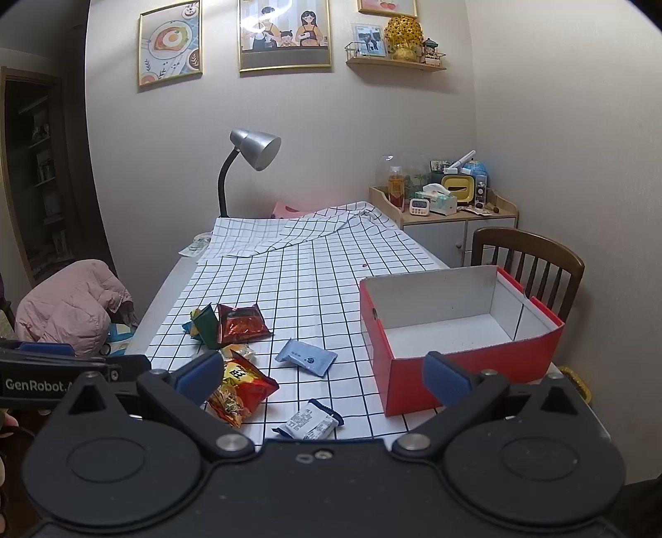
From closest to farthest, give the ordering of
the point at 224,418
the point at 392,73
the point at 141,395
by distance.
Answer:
the point at 141,395 < the point at 224,418 < the point at 392,73

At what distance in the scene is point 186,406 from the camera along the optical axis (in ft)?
0.22

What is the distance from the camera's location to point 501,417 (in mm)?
78

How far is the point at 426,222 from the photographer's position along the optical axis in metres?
1.10

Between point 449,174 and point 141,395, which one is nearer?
point 141,395

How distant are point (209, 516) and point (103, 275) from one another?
4.426 ft

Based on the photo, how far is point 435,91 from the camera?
1.20m

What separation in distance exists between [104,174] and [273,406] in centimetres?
133.1

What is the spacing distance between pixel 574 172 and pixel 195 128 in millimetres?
1514

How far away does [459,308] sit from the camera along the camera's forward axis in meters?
0.56

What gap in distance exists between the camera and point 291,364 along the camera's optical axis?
0.50 meters

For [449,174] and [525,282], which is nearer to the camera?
[525,282]

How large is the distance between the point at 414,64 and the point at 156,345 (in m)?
1.39

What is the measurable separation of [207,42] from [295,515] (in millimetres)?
1461

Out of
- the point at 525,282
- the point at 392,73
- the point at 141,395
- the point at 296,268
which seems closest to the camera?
the point at 141,395

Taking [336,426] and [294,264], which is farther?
[294,264]

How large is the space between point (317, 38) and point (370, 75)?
0.29 metres

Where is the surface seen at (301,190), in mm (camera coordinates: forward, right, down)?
(1310, -109, -404)

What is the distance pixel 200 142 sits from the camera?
44.51 inches

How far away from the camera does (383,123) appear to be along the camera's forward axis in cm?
123.5

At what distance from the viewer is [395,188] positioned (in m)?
1.17

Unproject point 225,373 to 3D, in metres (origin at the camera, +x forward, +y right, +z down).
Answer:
(0.395, -0.137, 0.124)

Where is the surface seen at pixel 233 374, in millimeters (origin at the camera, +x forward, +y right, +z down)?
(394, -125, 124)
